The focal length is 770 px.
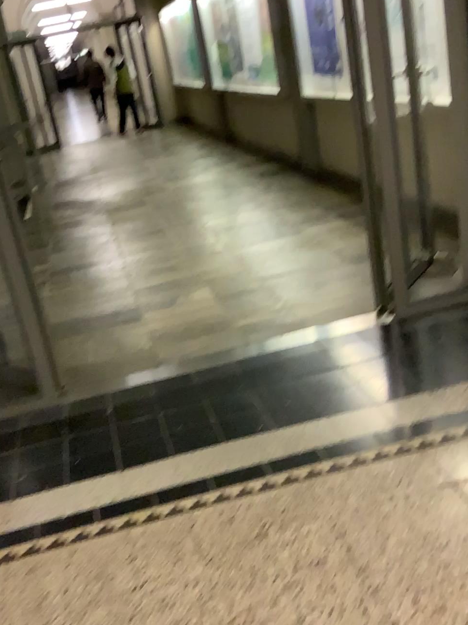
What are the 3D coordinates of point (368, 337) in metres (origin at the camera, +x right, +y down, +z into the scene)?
(0.63, 0.12, 3.64)

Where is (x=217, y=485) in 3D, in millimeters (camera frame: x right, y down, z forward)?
(-59, 591, 2617)

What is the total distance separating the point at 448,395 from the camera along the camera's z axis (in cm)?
283

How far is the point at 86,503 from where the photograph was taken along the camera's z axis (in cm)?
263

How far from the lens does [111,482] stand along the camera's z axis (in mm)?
2742

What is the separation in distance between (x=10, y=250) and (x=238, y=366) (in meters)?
1.14

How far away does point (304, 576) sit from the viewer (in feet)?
6.93

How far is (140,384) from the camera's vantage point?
347cm

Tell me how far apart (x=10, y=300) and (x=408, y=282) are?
2064 mm

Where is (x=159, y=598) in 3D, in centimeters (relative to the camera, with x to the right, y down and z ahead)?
(-21, 79, 212)

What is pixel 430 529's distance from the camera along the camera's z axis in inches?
86.7

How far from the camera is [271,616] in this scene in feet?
6.54

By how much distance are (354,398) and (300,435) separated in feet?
1.28

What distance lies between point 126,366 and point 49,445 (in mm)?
858

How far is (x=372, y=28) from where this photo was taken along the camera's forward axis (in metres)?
3.39

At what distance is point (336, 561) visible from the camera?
215cm
